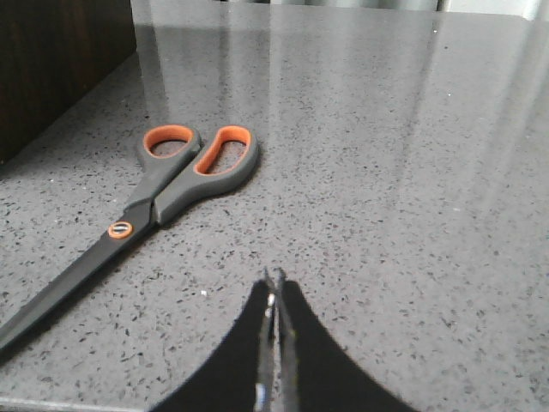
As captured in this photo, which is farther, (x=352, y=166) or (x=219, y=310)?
(x=352, y=166)

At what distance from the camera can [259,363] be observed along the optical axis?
75 millimetres

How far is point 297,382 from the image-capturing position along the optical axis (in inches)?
2.70

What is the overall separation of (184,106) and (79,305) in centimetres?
19.7

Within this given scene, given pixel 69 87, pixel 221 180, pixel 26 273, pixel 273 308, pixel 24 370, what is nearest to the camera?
pixel 273 308

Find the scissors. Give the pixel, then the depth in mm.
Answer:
(163, 184), 226 mm

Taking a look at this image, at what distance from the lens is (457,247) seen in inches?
8.12

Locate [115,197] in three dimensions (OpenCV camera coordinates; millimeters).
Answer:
(-89, 0, 231)

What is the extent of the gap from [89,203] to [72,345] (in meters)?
0.089

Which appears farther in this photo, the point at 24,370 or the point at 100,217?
the point at 100,217

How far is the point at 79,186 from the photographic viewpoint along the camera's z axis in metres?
0.238

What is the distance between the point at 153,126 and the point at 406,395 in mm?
236

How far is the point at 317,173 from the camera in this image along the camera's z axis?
256 millimetres

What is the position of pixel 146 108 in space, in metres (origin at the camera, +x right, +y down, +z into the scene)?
(-0.101, -0.068, 0.324)

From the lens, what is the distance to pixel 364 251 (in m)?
0.202

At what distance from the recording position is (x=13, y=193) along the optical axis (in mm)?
230

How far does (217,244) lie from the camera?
0.665 feet

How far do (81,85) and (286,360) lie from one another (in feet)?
1.043
